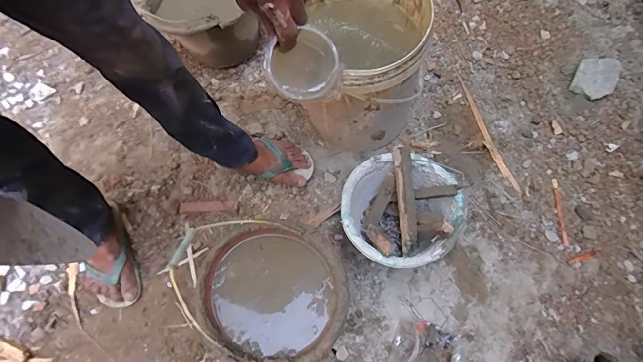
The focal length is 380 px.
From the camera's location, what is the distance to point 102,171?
1.09 metres

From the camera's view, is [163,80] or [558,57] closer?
[163,80]

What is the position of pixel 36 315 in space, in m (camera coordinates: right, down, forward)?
(-0.684, 0.322, 0.995)

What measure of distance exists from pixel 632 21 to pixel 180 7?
1.38 meters

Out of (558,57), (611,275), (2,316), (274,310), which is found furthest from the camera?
(558,57)

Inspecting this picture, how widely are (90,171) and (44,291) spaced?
0.31m

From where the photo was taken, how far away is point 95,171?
109.4 centimetres

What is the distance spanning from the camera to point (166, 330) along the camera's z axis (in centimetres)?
94.7

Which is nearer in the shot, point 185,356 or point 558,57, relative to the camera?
point 185,356

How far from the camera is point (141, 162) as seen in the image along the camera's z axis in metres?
1.10

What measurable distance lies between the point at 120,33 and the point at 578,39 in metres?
1.24

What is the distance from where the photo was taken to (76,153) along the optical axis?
3.703 ft

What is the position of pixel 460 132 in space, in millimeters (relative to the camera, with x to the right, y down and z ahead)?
(392, -137, 1045)

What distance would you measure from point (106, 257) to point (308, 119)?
60.6cm

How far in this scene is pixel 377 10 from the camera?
2.933 feet

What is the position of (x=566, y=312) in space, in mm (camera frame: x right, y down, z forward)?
(568, 303, 871)

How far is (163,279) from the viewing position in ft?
3.24

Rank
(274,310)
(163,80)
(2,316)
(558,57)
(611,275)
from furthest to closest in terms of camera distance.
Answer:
(558,57), (2,316), (611,275), (274,310), (163,80)

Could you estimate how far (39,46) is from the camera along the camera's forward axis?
49.18 inches

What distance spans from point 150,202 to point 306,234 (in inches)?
19.81

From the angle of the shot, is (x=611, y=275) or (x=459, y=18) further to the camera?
(x=459, y=18)

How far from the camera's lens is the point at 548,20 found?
1.15 m

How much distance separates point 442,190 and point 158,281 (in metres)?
0.72
